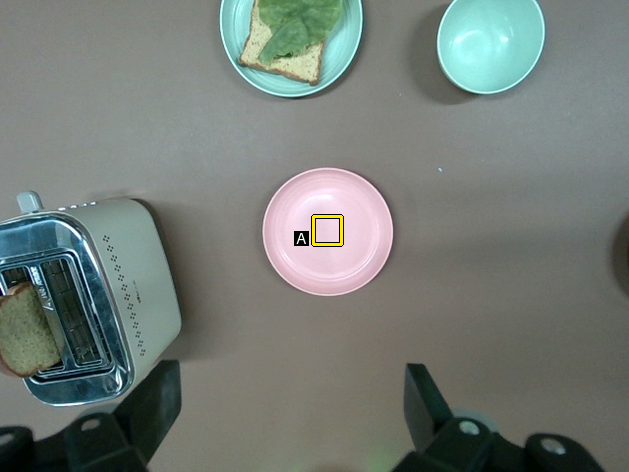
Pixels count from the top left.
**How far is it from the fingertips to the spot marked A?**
44.5 cm.

